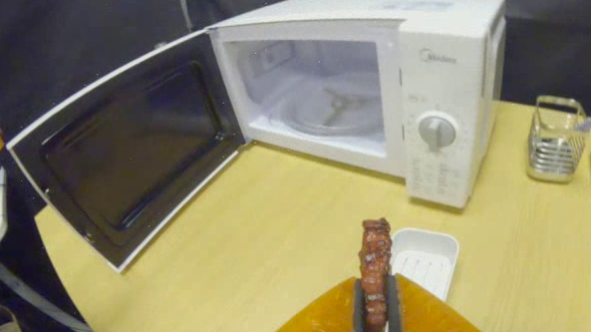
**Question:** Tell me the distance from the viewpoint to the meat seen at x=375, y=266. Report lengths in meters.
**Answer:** 0.138

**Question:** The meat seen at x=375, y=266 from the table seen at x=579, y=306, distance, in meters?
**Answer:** 0.278

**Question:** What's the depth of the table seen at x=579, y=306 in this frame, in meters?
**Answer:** 0.199

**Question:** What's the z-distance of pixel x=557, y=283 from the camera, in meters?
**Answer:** 0.234

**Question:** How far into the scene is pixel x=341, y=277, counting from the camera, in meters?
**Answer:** 0.335

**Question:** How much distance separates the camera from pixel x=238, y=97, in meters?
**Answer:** 0.527

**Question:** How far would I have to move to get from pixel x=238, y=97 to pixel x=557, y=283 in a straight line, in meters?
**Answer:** 0.549

